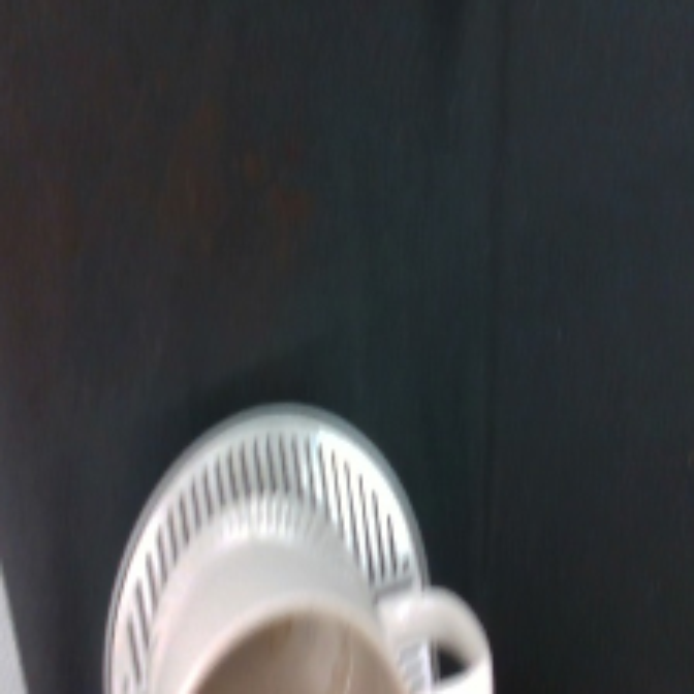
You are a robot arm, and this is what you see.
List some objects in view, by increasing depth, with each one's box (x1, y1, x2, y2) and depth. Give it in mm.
white mug: [146, 505, 493, 694], 269 mm
white saucer: [105, 406, 434, 694], 348 mm

